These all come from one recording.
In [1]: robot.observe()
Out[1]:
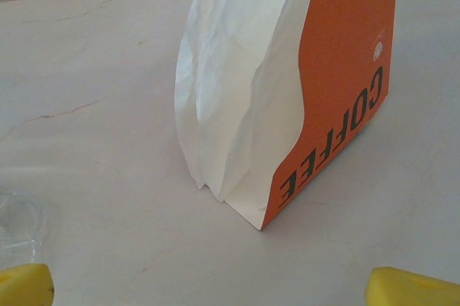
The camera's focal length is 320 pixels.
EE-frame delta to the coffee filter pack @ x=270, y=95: right 3 centimetres, up 4 centimetres and forward 6 centimetres
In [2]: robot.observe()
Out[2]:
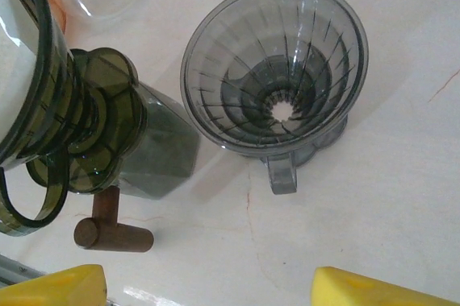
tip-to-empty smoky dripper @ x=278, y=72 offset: right 5 centimetres, up 3 centimetres and forward 17 centimetres
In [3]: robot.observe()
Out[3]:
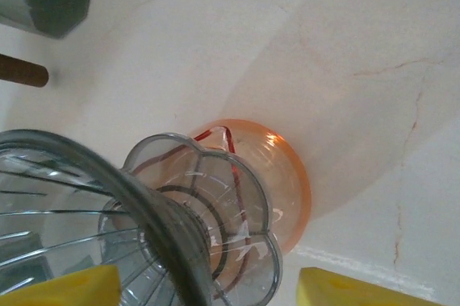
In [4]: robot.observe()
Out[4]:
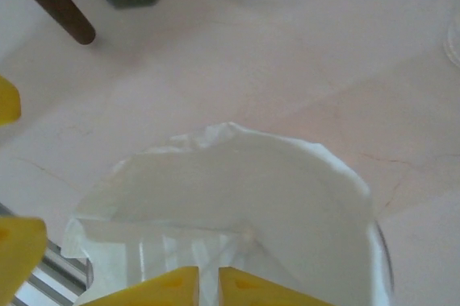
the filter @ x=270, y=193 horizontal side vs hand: right
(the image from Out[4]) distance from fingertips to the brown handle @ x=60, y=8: 22 centimetres
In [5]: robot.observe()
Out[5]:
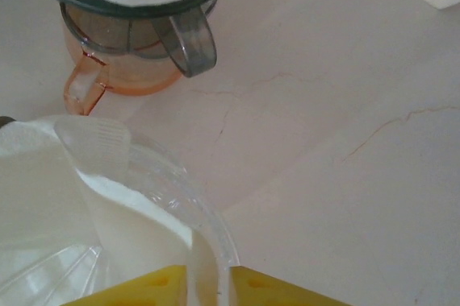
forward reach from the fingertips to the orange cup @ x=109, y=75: 18 centimetres
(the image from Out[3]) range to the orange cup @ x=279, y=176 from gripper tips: 13 centimetres
